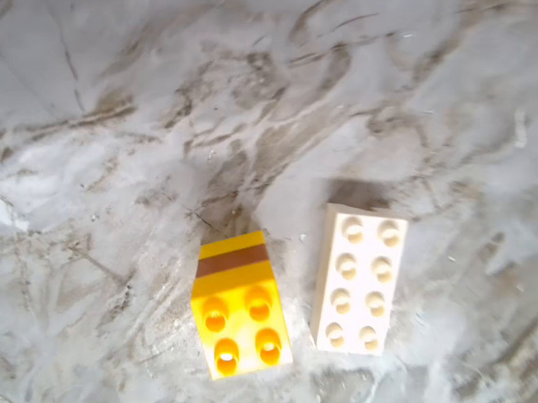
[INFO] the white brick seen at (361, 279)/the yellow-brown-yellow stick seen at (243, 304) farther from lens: white brick
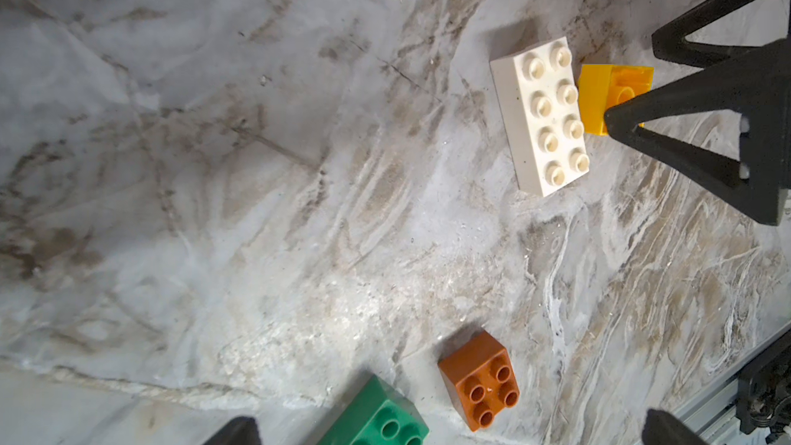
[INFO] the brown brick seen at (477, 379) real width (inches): 1.3
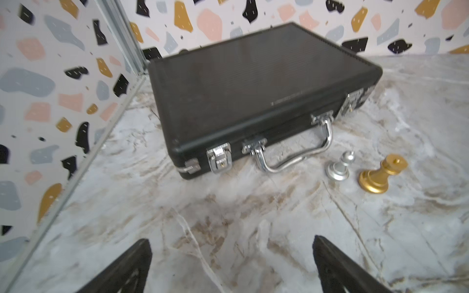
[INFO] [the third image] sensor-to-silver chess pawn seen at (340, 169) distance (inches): 7.7
